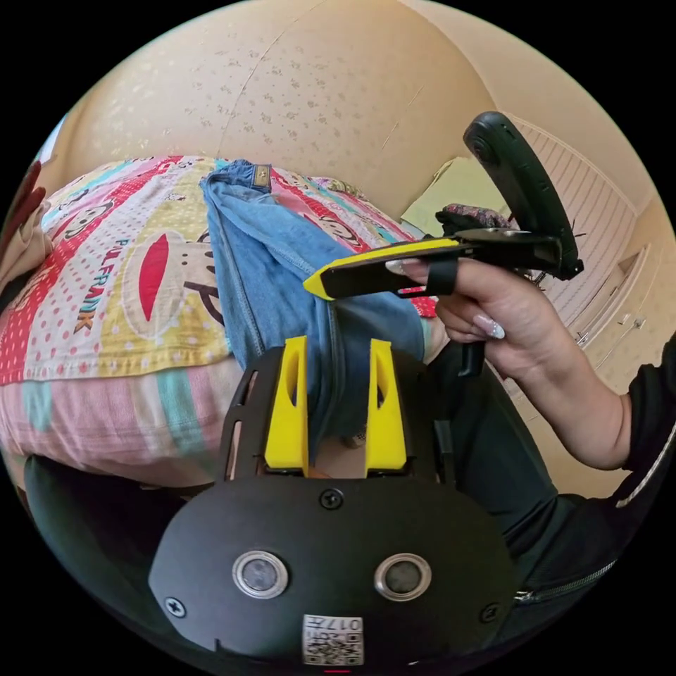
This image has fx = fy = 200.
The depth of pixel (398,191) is 210.4 cm.
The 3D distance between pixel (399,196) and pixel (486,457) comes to 294.8 cm.
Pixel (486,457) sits 28.4 cm from the camera.
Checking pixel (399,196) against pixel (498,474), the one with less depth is pixel (498,474).
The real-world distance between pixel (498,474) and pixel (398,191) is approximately 295.6 cm.
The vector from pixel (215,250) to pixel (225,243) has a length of 3.3 cm.
